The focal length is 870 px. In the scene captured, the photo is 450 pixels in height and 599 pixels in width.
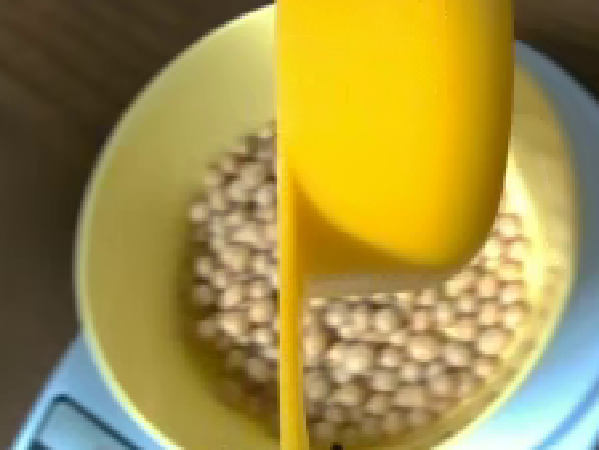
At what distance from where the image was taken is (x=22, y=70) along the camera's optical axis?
35.8 cm

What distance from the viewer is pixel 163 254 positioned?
0.234 m

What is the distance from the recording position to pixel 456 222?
4.19 inches

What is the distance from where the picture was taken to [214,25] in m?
0.333

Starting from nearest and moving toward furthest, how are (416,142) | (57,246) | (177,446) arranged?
(416,142)
(177,446)
(57,246)

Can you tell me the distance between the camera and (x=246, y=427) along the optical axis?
0.215 m

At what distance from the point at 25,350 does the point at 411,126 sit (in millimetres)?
243

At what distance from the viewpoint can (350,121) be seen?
102 mm

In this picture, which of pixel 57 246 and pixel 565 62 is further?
pixel 57 246

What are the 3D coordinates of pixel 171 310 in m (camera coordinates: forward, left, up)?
(0.230, 0.034, -0.023)

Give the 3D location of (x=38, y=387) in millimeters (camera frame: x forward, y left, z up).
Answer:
(303, 93, -58)

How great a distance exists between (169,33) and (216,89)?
4.65 inches

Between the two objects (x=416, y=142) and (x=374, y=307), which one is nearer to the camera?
(x=416, y=142)

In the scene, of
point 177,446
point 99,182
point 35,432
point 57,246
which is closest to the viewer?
point 177,446

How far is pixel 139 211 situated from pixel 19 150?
13.6 centimetres

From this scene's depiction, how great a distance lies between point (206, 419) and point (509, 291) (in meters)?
0.081

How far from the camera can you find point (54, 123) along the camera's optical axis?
1.121ft

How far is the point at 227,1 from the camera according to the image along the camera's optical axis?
335 mm

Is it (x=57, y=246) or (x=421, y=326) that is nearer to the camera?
(x=421, y=326)

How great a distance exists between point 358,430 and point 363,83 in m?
0.131

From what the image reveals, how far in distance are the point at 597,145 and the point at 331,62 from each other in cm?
14.8

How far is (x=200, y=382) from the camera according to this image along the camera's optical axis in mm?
220

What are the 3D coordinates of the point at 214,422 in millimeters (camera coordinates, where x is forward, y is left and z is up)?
(209, 21, -48)
